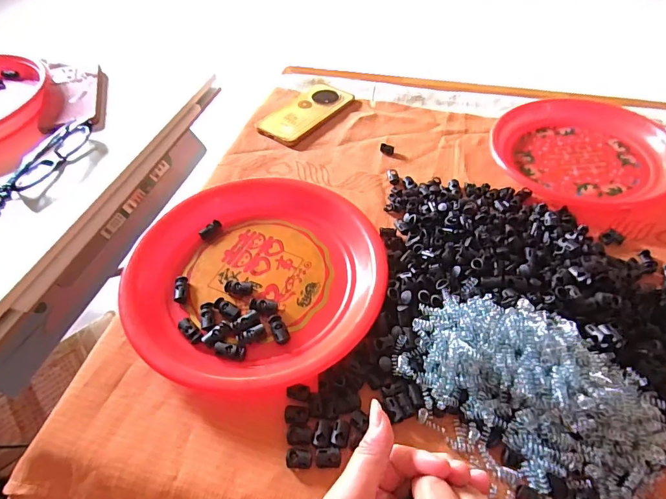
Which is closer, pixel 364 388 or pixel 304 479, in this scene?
pixel 304 479

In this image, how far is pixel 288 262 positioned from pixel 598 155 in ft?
1.452

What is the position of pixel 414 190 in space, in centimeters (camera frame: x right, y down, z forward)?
(10.4, -7.5, 50.5)

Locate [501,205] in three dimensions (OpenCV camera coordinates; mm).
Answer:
(203, -54, 481)

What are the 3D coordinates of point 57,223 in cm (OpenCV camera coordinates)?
(-32.3, -3.0, 46.8)

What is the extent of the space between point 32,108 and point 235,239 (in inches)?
15.39

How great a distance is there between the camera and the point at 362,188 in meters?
0.517

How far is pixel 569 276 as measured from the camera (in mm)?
378

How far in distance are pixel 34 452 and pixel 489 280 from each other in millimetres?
411

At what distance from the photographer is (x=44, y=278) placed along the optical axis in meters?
0.424

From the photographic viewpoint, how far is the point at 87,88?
61.9 cm

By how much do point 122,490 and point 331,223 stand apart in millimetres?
312

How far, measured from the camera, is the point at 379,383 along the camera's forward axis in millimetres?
346

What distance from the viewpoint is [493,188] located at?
503 millimetres

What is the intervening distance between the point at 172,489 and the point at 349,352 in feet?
0.565

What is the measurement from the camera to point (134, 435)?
12.84 inches

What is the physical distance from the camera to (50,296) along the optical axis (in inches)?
20.11

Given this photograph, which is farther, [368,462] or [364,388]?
[364,388]

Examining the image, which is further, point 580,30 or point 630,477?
point 580,30

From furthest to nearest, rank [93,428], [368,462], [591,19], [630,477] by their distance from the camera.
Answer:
[591,19], [93,428], [630,477], [368,462]

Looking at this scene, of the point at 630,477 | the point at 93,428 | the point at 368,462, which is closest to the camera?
the point at 368,462

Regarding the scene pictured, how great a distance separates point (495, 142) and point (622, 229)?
0.624 feet

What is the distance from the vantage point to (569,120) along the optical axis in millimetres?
574
